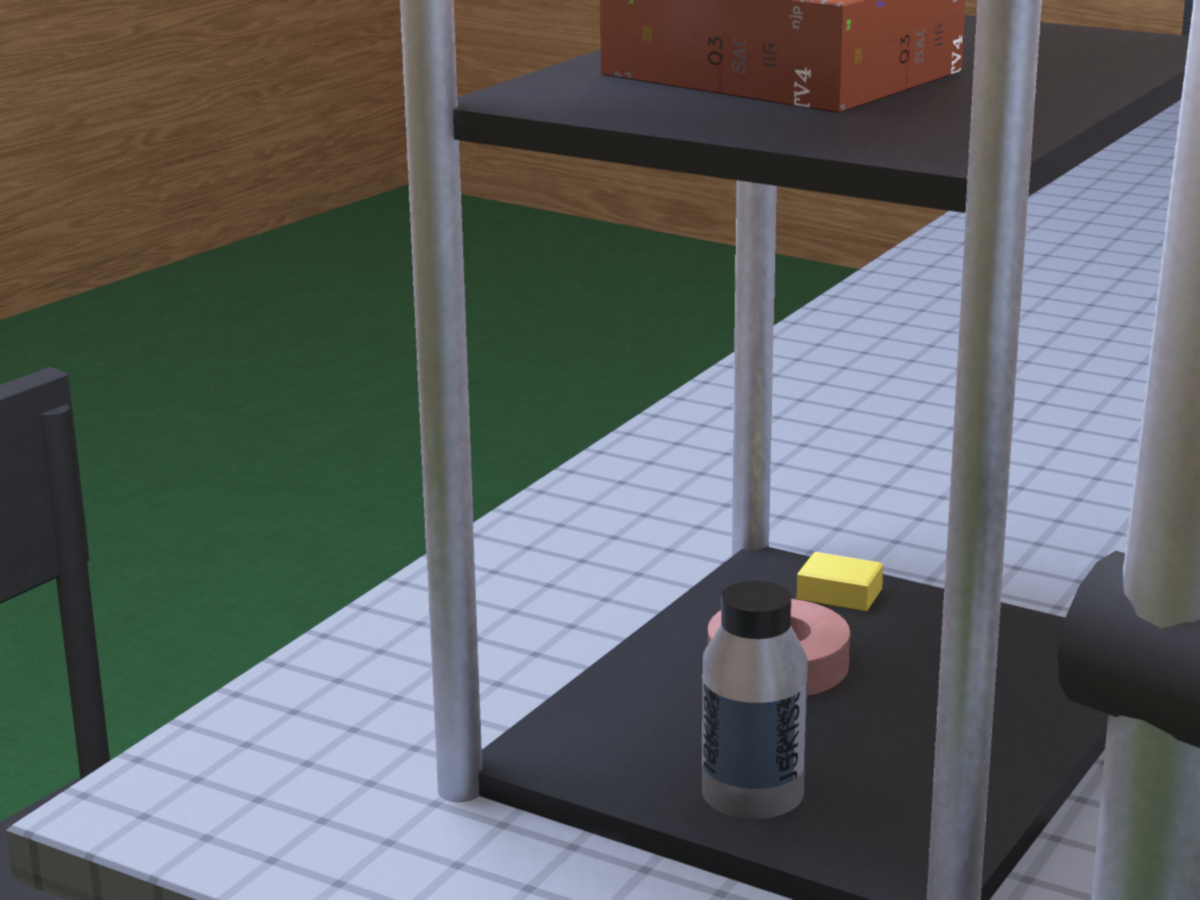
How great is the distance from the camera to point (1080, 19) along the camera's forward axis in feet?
14.20

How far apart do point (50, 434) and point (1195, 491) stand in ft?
4.22

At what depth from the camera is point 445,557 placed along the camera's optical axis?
90.0 centimetres

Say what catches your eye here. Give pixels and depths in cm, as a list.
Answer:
- block (839,581): 108.9 cm

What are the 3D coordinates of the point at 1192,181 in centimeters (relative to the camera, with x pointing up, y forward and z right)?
(8.0, 62.2, 17.6)

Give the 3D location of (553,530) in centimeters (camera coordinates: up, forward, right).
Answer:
(-4.7, 122.1, -2.7)

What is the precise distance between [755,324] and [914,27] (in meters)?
0.29

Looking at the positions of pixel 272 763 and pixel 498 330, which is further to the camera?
pixel 498 330

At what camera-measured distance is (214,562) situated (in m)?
3.40

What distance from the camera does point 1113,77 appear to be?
87.1 centimetres

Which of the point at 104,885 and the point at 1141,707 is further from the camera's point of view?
the point at 104,885

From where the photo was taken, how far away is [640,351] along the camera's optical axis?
14.195 ft

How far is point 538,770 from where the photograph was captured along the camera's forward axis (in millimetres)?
948

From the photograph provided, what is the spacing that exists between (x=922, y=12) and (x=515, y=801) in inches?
15.23

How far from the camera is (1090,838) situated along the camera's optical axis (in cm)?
91.3

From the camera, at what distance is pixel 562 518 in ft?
4.06

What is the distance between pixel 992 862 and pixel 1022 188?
30.9cm

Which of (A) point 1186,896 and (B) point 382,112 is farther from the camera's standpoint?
(B) point 382,112
